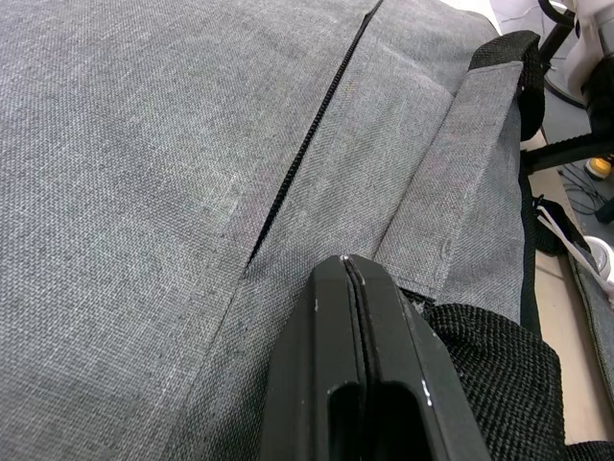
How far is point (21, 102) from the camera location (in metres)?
0.09

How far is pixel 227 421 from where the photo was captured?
0.239 feet

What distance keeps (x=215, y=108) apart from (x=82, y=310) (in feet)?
0.20

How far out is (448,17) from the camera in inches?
6.87

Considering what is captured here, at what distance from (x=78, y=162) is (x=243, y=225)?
40mm

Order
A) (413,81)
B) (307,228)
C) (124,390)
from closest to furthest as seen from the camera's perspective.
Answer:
(124,390)
(307,228)
(413,81)

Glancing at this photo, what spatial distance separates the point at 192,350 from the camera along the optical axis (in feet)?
0.25

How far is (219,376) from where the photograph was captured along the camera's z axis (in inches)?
3.00

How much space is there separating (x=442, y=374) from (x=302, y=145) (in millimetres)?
75

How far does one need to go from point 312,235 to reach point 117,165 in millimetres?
51

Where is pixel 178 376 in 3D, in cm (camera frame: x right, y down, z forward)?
(-2.5, 2.8, 7.3)

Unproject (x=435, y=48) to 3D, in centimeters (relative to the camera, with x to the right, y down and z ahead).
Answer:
(5.5, -7.8, 15.9)

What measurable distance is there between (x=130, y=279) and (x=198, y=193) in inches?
1.01

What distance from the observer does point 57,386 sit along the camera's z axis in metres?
0.06

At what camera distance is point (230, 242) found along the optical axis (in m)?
0.09

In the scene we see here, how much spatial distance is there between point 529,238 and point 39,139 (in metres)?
0.16

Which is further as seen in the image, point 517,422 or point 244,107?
point 244,107

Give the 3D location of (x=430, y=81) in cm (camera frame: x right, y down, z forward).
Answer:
(5.0, -6.0, 14.9)

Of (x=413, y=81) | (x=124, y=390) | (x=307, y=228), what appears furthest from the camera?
(x=413, y=81)

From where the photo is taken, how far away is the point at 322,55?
126 millimetres

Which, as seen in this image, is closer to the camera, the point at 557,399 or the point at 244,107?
the point at 557,399

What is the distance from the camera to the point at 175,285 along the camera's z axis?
0.264 feet

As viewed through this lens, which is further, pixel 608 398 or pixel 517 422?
pixel 608 398
